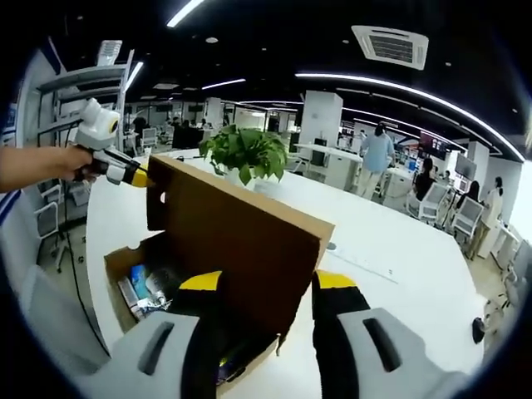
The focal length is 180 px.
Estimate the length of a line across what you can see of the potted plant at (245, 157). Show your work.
Real span ≈ 35.2 cm
Edge pixels: (199, 148), (284, 165)
Span in pixels = √((284 − 199)² + (165 − 148)²) = 87 px
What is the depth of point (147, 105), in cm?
474.0
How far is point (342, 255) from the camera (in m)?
0.45
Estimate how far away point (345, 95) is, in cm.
465.0
